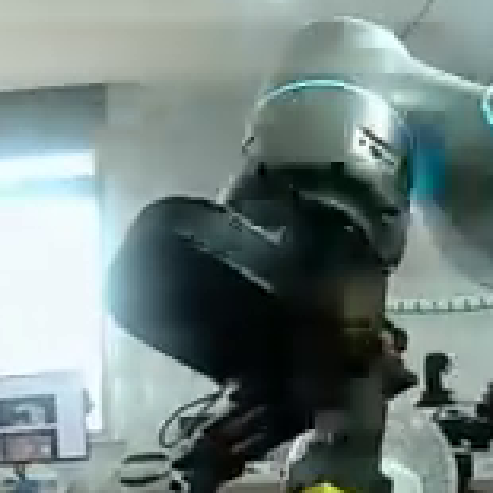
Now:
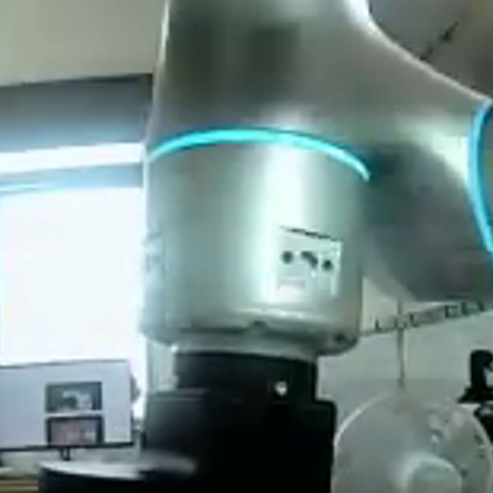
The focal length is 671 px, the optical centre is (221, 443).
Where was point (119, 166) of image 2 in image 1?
[71, 178]
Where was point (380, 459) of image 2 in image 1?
hidden
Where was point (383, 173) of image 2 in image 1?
moved
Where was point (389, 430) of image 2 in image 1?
hidden
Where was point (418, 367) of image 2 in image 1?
hidden
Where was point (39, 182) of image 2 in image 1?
out of view
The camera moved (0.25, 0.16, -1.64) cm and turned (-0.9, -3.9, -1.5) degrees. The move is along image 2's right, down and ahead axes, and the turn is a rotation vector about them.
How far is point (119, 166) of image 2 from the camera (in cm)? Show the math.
Same point in image 1: (71, 178)
Lens distortion: too large to triangulate
Depth by eye ≈ 293.2 cm
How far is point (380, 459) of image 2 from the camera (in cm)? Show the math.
Same point in image 1: hidden, so can't triangulate
Depth by eye ≈ 120.9 cm
